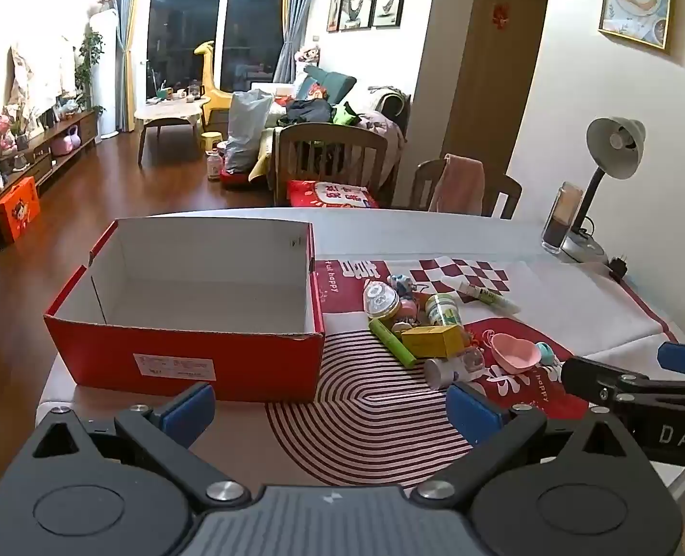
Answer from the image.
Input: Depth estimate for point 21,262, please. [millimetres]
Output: It's about 1556 millimetres away.
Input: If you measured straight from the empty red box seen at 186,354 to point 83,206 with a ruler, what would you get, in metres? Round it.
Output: Looks like 2.69 metres.
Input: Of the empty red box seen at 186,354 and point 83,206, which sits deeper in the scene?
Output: I'd go with point 83,206.
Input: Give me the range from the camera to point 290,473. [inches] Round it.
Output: Close to 12 inches.
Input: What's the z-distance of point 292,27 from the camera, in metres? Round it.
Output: About 3.87 metres from the camera.
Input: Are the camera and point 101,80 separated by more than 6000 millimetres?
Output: nope
